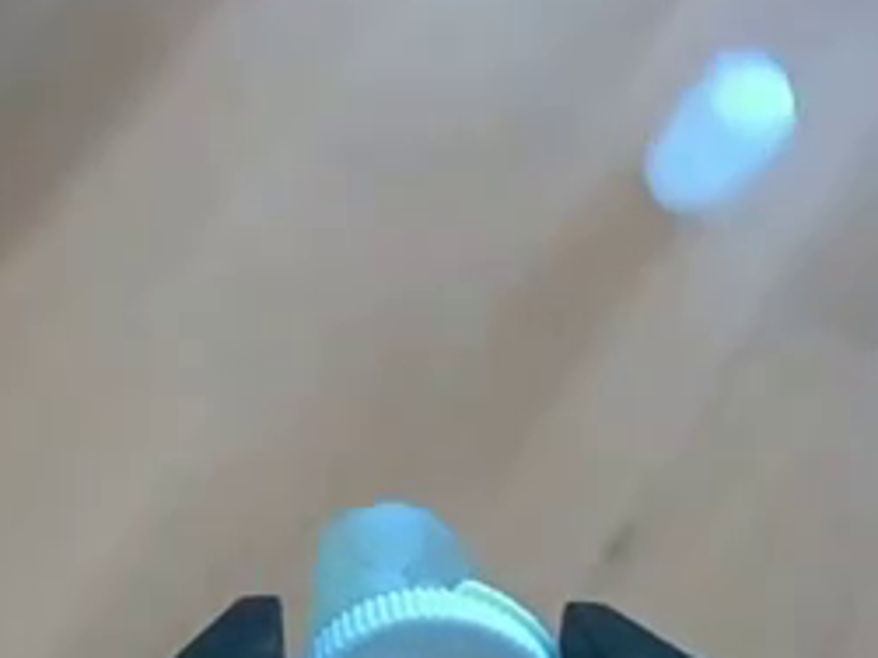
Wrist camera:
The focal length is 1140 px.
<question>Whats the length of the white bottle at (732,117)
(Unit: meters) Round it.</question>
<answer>0.06 meters</answer>
